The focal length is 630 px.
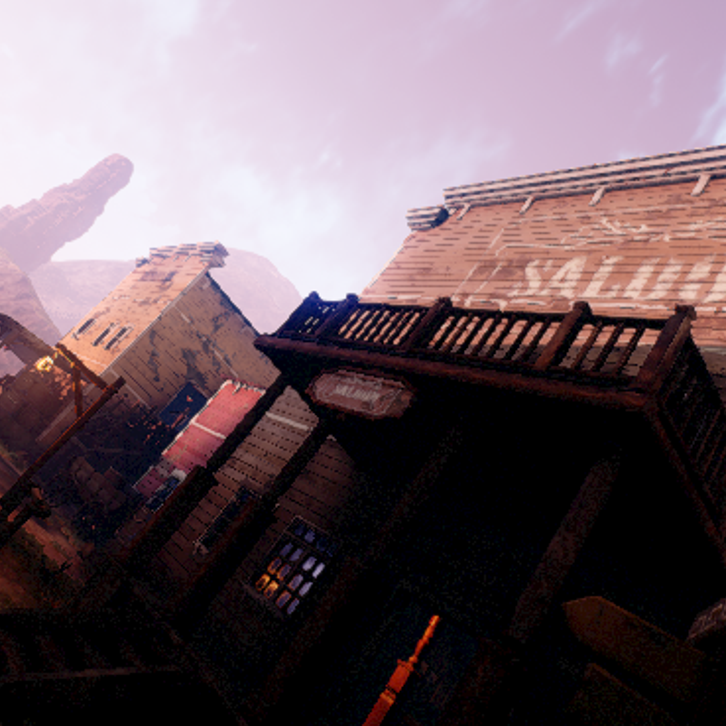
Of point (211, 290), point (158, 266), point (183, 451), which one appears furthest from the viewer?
point (158, 266)

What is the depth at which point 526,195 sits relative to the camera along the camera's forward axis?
15.2 meters

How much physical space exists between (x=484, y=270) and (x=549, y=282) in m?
1.81

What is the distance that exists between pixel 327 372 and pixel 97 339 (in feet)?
82.8

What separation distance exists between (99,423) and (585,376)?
2173 centimetres

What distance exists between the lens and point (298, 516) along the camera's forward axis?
1167cm

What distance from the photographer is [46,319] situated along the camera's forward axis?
227ft

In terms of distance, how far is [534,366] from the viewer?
6.48 m

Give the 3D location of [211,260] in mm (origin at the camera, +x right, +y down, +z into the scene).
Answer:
(-7192, -4875, 28388)

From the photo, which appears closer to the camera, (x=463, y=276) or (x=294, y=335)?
(x=294, y=335)

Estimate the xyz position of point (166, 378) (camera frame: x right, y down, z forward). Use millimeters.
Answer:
(-9079, 612, 27951)

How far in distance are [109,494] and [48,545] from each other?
565 cm

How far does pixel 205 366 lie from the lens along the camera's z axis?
2915 cm

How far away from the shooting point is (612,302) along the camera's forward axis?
11.3m

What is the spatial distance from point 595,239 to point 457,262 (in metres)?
3.17

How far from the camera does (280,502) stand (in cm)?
1225

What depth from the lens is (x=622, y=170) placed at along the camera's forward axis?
13437 millimetres

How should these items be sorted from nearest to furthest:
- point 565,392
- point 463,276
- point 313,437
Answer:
1. point 565,392
2. point 313,437
3. point 463,276

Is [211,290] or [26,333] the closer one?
[26,333]

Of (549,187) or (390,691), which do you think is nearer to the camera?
(390,691)

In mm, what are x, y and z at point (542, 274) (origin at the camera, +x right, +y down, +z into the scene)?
(3453, -1847, 12950)

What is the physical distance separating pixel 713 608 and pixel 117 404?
2385cm

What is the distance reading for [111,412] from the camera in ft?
79.7
